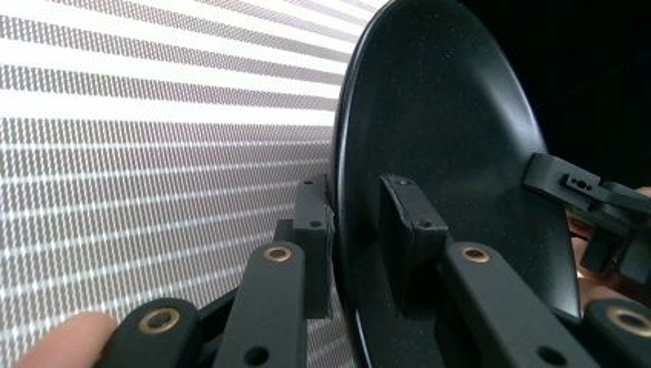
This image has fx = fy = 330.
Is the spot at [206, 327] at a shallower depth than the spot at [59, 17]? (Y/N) Y.
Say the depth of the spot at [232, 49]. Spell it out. Twenty centimetres.
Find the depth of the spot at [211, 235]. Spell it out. Fifteen centimetres.
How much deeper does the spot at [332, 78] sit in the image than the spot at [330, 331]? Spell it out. Seven centimetres.
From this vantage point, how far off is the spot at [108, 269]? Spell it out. Thirteen centimetres.
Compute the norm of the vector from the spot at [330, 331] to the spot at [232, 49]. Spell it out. Seventeen centimetres.
